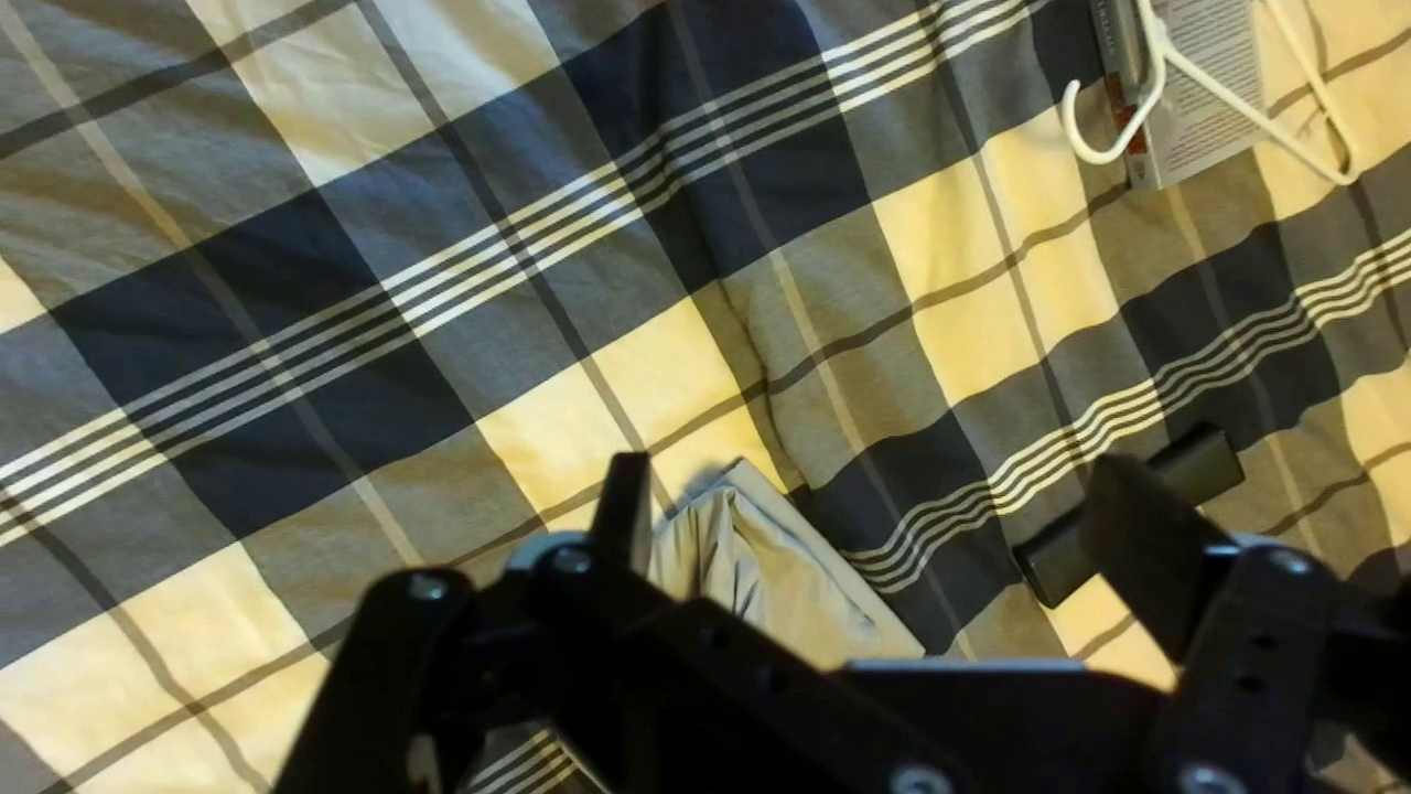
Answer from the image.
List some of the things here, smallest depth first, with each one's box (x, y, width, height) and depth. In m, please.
gray folded cloth: [648, 460, 276, 209]; 0.530 m
gray box: [1091, 0, 174, 190]; 0.552 m

